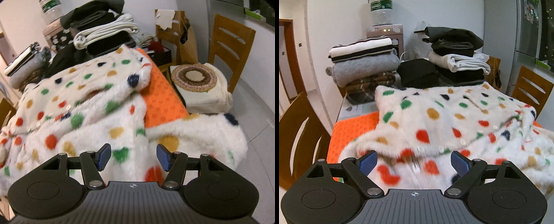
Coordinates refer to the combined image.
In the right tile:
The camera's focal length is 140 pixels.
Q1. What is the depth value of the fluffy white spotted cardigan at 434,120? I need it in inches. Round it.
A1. About 14 in.

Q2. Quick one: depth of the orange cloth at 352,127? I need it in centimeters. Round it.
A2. Depth: 42 cm.

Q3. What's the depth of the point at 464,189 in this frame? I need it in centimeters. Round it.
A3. 6 cm or so.

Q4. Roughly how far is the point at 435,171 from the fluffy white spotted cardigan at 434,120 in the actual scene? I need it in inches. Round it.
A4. It comes to 6 in.

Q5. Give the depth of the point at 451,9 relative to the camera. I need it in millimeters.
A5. It's 1068 mm away.

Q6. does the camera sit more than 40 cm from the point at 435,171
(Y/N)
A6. N

